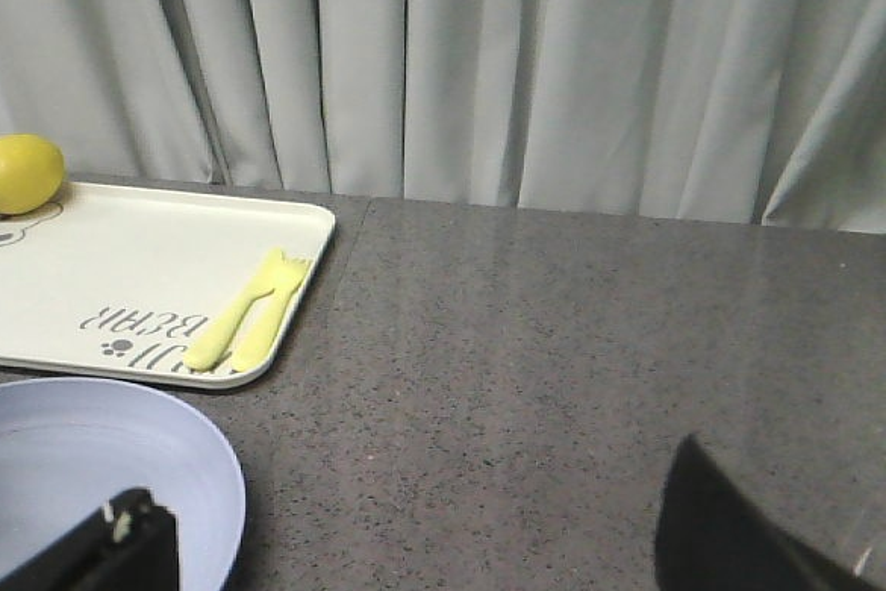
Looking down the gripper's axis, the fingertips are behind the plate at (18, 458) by 26.4 cm.
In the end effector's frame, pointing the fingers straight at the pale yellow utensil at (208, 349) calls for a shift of 13.1 cm left and 11.5 cm down.
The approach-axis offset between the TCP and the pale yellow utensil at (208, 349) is 36.3 cm.
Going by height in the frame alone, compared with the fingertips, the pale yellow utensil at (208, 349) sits higher.
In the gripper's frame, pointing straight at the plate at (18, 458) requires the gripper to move down.
